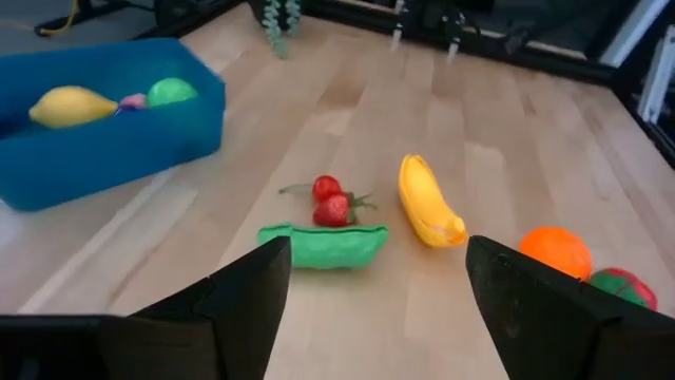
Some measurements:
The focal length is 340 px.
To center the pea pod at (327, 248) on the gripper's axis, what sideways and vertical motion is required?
Left by 2.0 cm and down by 6.1 cm.
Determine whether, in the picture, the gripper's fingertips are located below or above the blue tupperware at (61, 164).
Below.
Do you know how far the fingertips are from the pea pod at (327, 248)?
12.9 cm.
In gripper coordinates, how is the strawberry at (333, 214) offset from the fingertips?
Left by 1.6 cm, down by 5.1 cm and forward by 14.8 cm.
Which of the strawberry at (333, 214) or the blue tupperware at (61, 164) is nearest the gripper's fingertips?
The strawberry.
